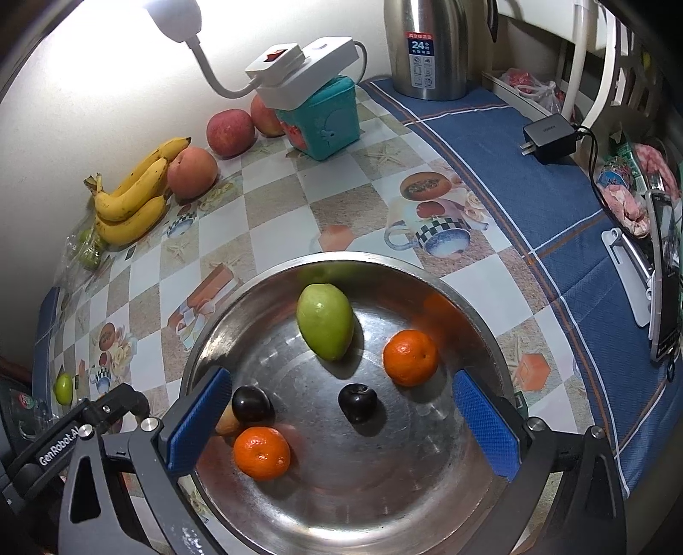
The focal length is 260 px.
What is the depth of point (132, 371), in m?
0.226
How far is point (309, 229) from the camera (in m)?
0.239
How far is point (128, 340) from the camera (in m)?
0.244
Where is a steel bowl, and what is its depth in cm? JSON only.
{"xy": [424, 277], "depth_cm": 16.5}
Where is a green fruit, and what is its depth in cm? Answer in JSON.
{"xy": [325, 327], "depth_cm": 16.8}
